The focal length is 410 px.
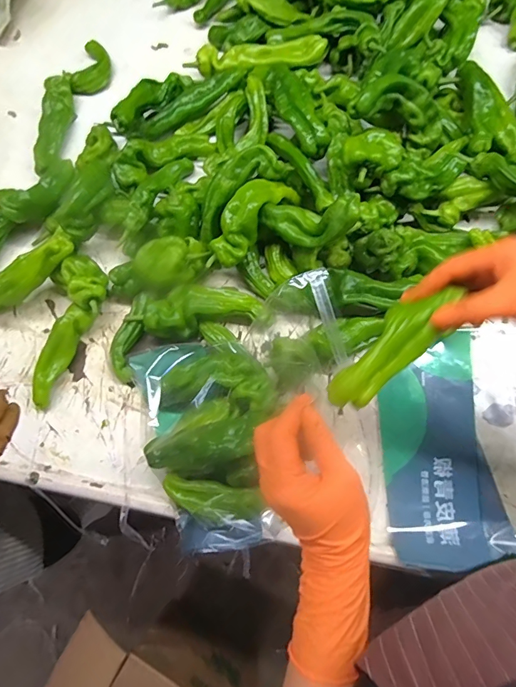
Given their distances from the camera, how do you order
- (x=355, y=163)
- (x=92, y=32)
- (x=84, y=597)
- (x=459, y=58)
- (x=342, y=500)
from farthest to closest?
1. (x=84, y=597)
2. (x=92, y=32)
3. (x=459, y=58)
4. (x=355, y=163)
5. (x=342, y=500)

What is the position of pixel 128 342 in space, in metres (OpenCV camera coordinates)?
(-0.168, -0.001, 0.538)

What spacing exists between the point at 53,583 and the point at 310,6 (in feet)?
4.83

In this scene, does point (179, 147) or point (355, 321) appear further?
point (179, 147)

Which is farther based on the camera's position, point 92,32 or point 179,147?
point 92,32

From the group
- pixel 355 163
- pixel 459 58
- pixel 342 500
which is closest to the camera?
pixel 342 500

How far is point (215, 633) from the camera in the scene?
1251 millimetres

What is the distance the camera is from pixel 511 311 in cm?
31.5

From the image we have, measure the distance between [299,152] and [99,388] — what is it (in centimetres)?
40.8

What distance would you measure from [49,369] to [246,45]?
0.55 metres

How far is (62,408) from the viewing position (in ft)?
1.75

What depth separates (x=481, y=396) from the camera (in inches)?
20.39

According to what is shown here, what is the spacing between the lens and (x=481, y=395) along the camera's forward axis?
519 mm

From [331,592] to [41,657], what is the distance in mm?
1339

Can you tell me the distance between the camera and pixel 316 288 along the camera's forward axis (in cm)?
38.3

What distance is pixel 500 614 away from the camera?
24.2 cm

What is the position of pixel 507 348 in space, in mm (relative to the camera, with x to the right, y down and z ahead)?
(319, 6, 530)

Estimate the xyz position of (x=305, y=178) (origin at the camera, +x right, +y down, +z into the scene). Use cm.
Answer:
(6.1, -21.4, 53.8)

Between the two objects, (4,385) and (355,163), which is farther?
(4,385)

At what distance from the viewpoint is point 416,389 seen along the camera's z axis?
525mm

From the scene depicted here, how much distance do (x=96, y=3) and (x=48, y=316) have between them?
58.3 cm

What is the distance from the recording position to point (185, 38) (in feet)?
2.25

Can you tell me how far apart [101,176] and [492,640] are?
0.60 meters
